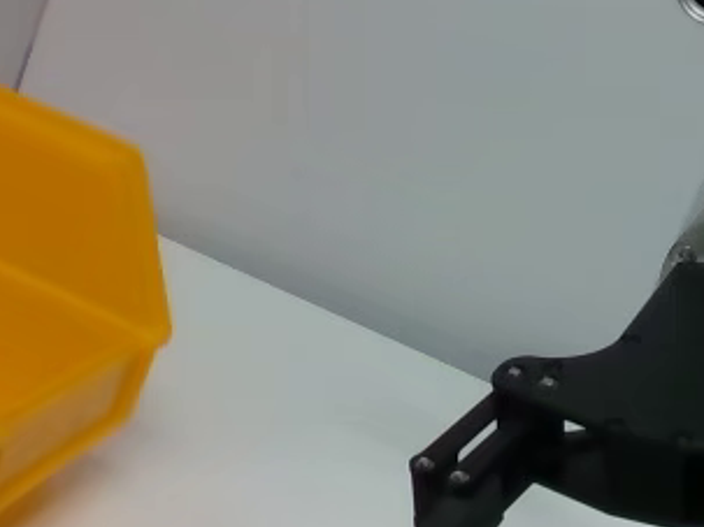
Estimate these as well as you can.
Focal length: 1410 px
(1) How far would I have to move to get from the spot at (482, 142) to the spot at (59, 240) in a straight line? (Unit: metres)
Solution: 0.364 m
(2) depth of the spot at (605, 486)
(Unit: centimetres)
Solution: 35.3 cm
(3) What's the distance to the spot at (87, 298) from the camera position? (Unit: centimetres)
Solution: 52.7 cm
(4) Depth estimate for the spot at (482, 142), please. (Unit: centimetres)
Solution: 83.3 cm
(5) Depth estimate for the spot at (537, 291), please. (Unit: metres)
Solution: 0.847 m
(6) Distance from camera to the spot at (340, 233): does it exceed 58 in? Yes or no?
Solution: no
